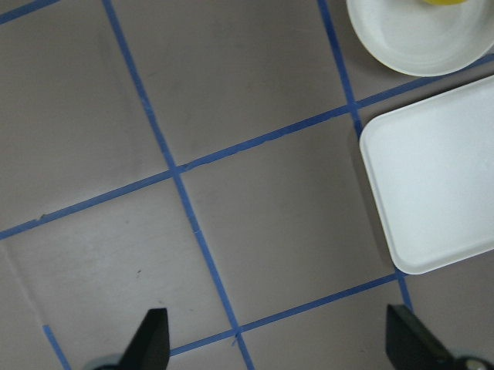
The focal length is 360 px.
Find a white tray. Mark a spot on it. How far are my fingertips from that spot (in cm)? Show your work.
Where the fingertips would meet: at (274, 314), depth ≈ 16.0 cm
White tray: at (428, 150), depth ≈ 46.3 cm
Ahead = object depth - fingertip depth = 46.3 - 16.0 = 30.3 cm
Right of the fingertips ≈ 22.0 cm
Down from the fingertips ≈ -10.2 cm
Total distance = √(ahead² + right² + down²) = √(30.3² + 22.0² + (-10.2)²) = 38.8 cm
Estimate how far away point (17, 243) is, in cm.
47.4
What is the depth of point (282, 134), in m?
0.456
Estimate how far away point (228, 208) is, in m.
0.473
